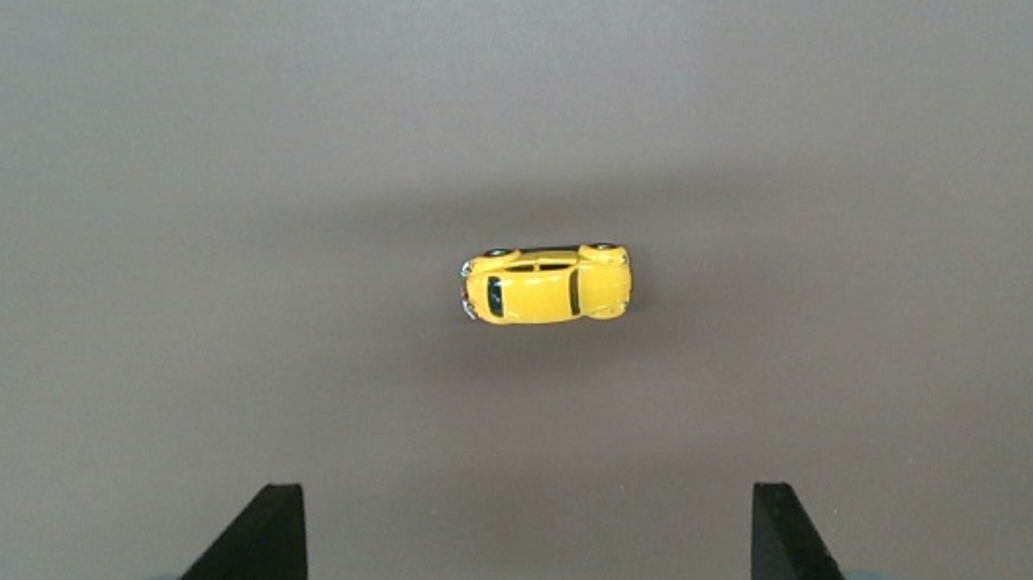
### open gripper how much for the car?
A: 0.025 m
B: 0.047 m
B

